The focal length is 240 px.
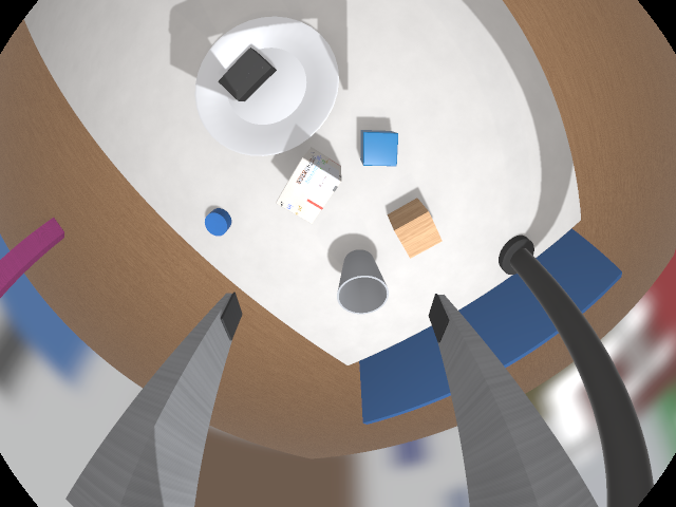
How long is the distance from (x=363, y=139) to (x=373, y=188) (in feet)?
0.310

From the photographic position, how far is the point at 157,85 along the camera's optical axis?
0.258 meters

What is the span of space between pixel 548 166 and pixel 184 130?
0.658 metres

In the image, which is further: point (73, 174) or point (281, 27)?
point (73, 174)

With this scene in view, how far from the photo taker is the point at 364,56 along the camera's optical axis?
261 millimetres

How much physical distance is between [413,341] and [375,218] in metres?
0.413

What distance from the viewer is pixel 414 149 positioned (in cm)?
33.4

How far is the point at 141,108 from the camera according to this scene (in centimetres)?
27.4

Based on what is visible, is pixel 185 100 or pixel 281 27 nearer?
pixel 281 27

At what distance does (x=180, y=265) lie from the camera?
1.309m

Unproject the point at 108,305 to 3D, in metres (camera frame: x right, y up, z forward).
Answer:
(-2.231, -0.508, 1.586)

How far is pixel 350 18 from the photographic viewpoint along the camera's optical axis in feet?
0.745

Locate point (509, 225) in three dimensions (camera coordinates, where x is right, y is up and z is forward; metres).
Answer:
(0.338, 0.055, 0.397)

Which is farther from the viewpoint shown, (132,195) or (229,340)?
(132,195)

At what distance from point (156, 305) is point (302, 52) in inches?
78.49

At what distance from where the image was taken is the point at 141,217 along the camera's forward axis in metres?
1.124

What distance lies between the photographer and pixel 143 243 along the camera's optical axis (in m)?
1.221
